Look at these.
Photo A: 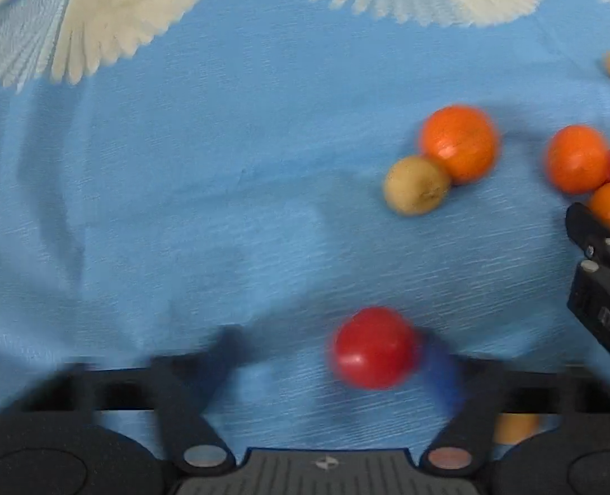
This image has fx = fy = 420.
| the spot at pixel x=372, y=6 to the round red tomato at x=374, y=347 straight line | 23.3 centimeters. |
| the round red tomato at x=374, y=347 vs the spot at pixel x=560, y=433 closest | The spot at pixel x=560, y=433. |
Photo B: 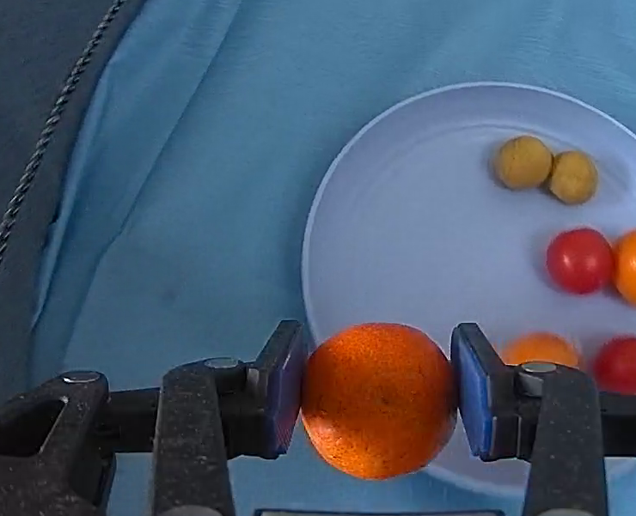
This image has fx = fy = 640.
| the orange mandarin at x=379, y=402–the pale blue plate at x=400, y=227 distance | 17.5 centimeters. |
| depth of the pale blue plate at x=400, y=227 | 29.4 centimeters. |
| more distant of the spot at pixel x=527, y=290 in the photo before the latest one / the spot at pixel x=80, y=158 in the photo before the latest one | The spot at pixel x=80, y=158 in the photo before the latest one. |
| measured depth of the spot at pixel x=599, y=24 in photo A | 25.2 centimeters. |
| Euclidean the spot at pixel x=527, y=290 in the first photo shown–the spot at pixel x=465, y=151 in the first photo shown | 6.8 centimeters. |
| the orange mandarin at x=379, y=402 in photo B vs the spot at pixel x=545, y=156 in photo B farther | The spot at pixel x=545, y=156 in photo B. |
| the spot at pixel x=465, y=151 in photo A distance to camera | 17.2 centimeters. |
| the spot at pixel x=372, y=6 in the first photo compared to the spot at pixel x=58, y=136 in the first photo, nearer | The spot at pixel x=58, y=136 in the first photo. |
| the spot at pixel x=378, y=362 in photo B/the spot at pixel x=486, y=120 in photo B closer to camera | The spot at pixel x=378, y=362 in photo B. |
